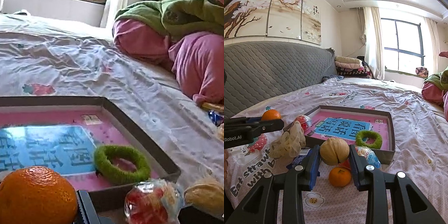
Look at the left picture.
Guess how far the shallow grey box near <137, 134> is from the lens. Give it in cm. 39.1 centimeters
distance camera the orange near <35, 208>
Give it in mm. 89 millimeters
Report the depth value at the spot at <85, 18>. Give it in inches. 120.5 inches
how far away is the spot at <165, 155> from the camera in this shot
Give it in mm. 337 millimeters
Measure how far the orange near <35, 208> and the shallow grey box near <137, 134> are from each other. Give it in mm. 310 millimeters
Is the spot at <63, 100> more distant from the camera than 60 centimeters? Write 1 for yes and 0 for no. 0
